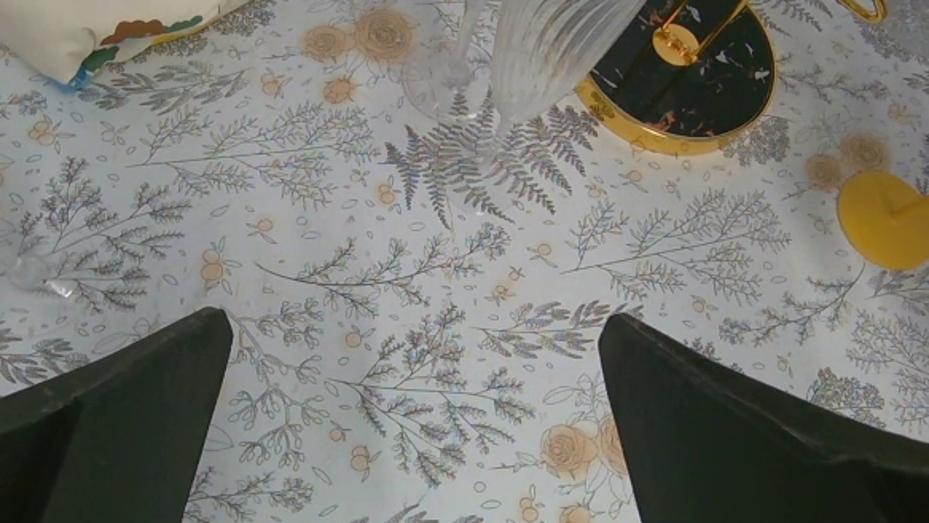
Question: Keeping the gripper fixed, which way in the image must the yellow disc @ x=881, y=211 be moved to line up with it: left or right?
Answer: left

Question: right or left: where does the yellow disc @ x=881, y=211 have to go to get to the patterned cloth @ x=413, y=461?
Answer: left

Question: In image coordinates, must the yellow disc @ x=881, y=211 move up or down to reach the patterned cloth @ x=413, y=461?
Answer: down

